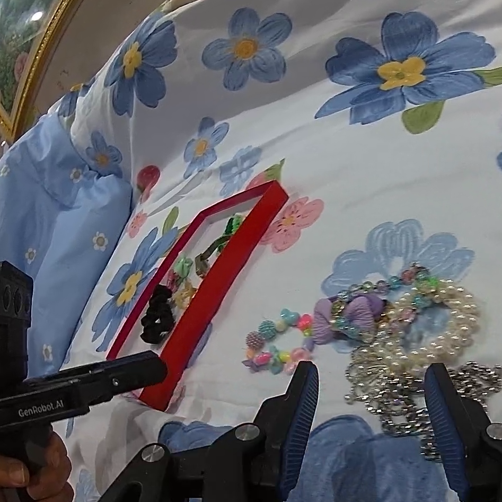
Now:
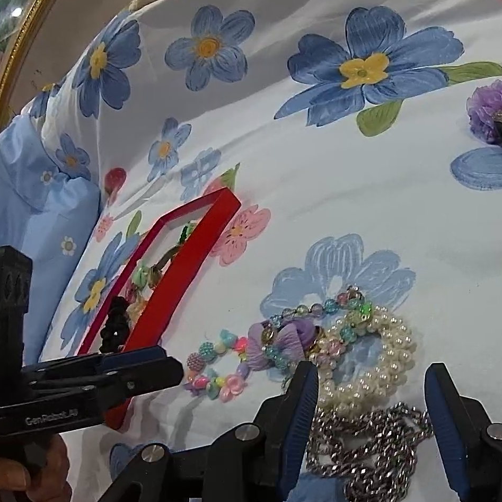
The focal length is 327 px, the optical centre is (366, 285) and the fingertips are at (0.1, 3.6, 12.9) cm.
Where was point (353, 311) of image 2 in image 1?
[423, 282]
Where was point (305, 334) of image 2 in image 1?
[374, 307]
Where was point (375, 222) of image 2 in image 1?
[431, 209]
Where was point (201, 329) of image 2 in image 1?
[258, 310]
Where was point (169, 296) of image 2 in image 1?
[219, 283]
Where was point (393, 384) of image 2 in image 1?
[461, 346]
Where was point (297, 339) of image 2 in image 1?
[367, 310]
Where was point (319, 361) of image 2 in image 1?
[391, 328]
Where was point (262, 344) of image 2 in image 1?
[331, 317]
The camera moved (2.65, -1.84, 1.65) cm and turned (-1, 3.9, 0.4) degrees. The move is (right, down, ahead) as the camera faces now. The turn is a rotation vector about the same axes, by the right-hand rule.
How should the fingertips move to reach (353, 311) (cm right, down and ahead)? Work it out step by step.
Same point in image 1: (423, 282)
Lens distortion: small
With the camera's turn undone = (423, 282) rotated by (1, -3.9, -0.4) degrees = (400, 276)
Shift in x = 400 - 353 = 47 px
Pixels from centre = 400 - 366 = 34 px
Depth = (focal length * move right - pixels from centre * move ahead) / shift = (327 * 2.65 - 34 * 1.65) / 47 = (866.55 - 56.1) / 47 = 810.45 / 47 = 17.2 cm
Right of the camera = (x - centre x) * depth / focal length = (353 - 366) * 17.2 / 327 = -0.7 cm
Down from the camera = (y - centre y) * depth / focal length = (311 - 285) * 17.2 / 327 = 1.4 cm
From the fingertips = (right, down, depth) - fingertips = (-0.7, 1.4, 17.2) - (0.1, 3.6, 12.9) = (-0.8, -2.2, 4.3) cm
Would closing now pinch that exact spot? no
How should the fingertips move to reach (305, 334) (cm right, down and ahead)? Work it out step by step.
Same point in image 1: (374, 307)
Lens distortion: small
With the camera's turn undone = (374, 307) rotated by (1, -3.9, -0.4) degrees = (352, 301)
Shift in x = 352 - 305 = 47 px
Pixels from centre = 352 - 366 = -14 px
Depth = (focal length * move right - pixels from centre * move ahead) / shift = (327 * 2.65 - (-14) * 1.65) / 47 = (866.55 - (-23.1)) / 47 = 889.65 / 47 = 18.9 cm
Right of the camera = (x - centre x) * depth / focal length = (305 - 366) * 18.9 / 327 = -3.5 cm
Down from the camera = (y - centre y) * depth / focal length = (334 - 285) * 18.9 / 327 = 2.8 cm
From the fingertips = (right, down, depth) - fingertips = (-3.5, 2.8, 18.9) - (0.1, 3.6, 12.9) = (-3.6, -0.8, 6.0) cm
Would closing now pinch that exact spot? no
